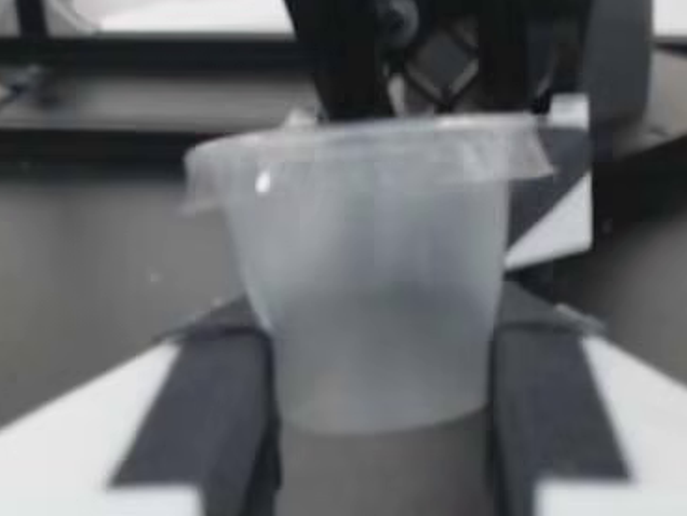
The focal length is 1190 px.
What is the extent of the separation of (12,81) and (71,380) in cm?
41.3

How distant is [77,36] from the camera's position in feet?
2.681

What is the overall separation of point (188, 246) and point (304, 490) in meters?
0.197

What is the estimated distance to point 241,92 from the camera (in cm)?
74.9

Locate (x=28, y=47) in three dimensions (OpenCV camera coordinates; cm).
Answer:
(-21.3, -14.3, 81.9)

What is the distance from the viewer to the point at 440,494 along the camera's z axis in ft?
1.175

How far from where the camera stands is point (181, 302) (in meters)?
0.482

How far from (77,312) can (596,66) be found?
26.2 cm

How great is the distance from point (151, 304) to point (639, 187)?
0.244 metres

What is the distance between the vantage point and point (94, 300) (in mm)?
488

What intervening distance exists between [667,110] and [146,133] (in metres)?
0.270

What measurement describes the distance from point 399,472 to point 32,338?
6.64 inches

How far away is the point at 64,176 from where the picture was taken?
2.051ft

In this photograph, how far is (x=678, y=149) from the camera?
1.834 feet

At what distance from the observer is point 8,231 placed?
0.559 meters

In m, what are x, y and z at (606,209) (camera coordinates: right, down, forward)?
(0.122, -0.023, 0.552)

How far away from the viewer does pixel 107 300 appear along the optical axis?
19.18 inches

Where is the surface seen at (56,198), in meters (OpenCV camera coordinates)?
(-0.143, -0.030, 0.597)
